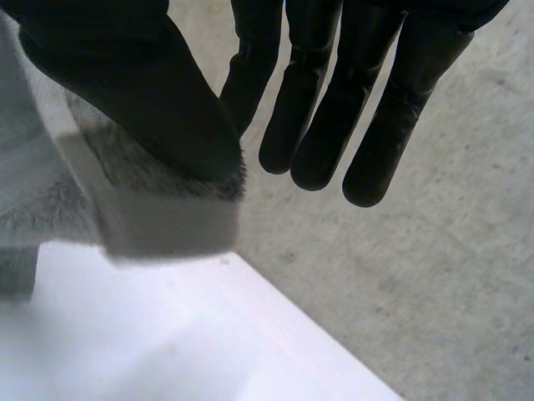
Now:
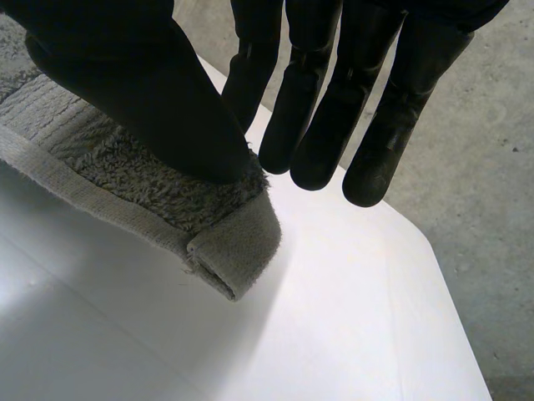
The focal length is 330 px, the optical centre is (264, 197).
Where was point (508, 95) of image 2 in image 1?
[509, 306]
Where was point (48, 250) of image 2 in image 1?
out of view
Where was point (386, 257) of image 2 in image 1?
out of view
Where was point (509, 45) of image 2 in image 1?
[501, 263]
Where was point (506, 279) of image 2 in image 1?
out of view
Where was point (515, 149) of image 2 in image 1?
[527, 358]
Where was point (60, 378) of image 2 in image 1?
out of view
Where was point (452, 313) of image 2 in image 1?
out of view
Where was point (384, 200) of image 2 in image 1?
[400, 394]
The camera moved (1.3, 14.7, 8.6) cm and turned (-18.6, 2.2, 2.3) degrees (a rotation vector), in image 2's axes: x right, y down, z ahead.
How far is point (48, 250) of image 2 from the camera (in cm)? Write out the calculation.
In image 1: out of view, so can't triangulate
Estimated depth ≈ 15.8 cm
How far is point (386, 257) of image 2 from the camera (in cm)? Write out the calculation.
In image 1: out of view, so can't triangulate
Estimated depth ≈ 41.8 cm
